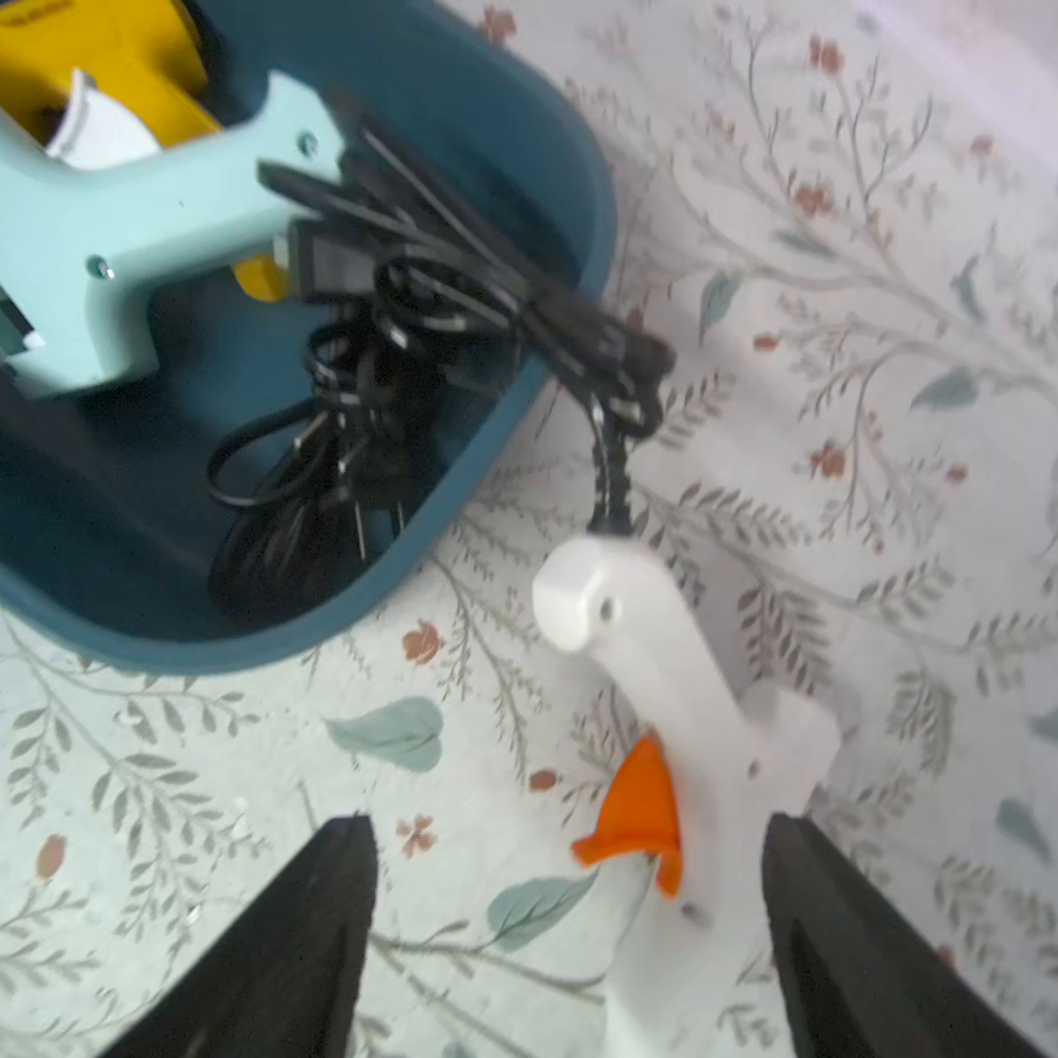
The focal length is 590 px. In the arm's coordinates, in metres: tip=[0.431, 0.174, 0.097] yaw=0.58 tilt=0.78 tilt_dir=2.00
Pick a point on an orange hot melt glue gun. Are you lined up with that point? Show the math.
Orange hot melt glue gun: pixel (24, 46)
Where the gripper would land, going straight down: (526, 793)
Offset right in the picture ≈ -0.159 m
Offset up in the picture ≈ 0.195 m
Picture right, in the arm's axes = (cos(yaw), sin(yaw)) = (cos(0.58), sin(0.58)) = (0.836, 0.548)
Picture up, in the arm's axes = (-sin(yaw), cos(yaw)) = (-0.548, 0.836)
Move = offset right × picture right + offset up × picture up = -0.159 × (0.836, 0.548) + 0.195 × (-0.548, 0.836) = (-0.240, 0.076) m
Target = tip + move = (0.431, 0.174) + (-0.240, 0.076) = (0.191, 0.250) m
Length of the move = √((-0.240)² + 0.076²) = 0.252 m
Lined up (within 0.02 m)? 0.252 ≥ 0.02, so no
